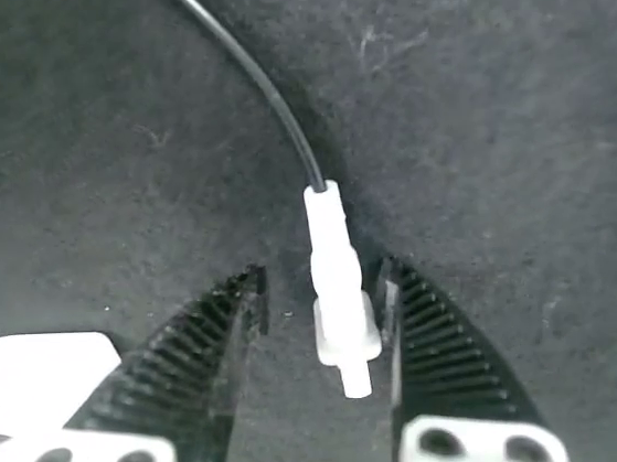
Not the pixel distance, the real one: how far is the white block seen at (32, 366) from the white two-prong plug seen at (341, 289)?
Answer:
11.3 centimeters
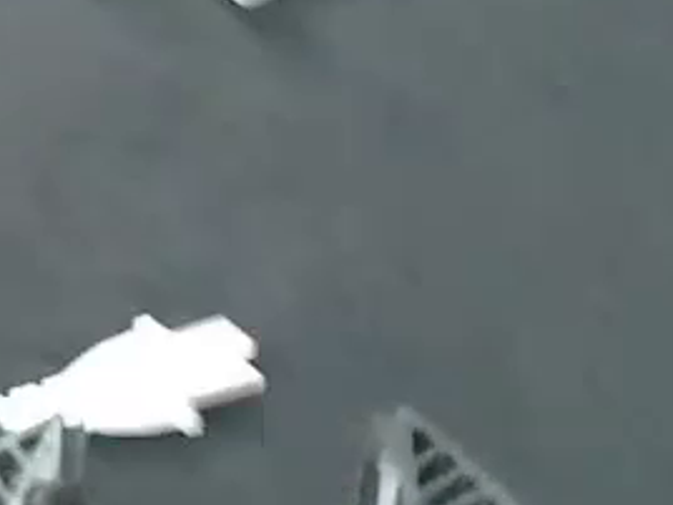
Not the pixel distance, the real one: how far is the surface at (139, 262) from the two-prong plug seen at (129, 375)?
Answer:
2.7 centimeters
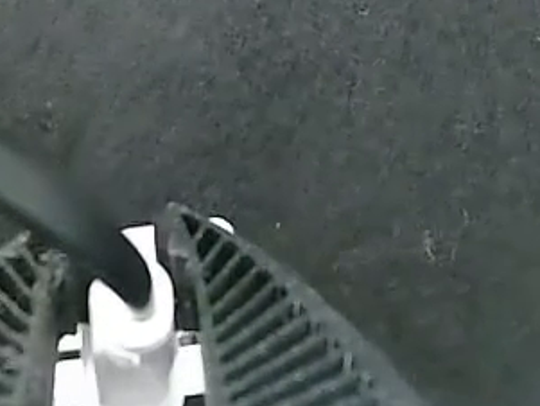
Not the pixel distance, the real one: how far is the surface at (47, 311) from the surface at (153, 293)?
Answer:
1.4 centimeters
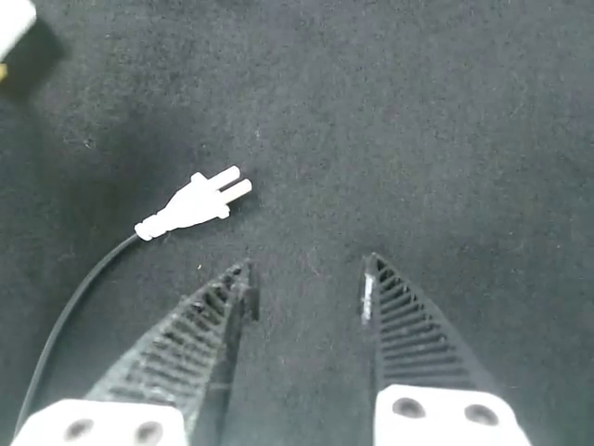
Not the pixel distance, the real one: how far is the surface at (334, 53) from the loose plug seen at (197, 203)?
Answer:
9.7 centimeters
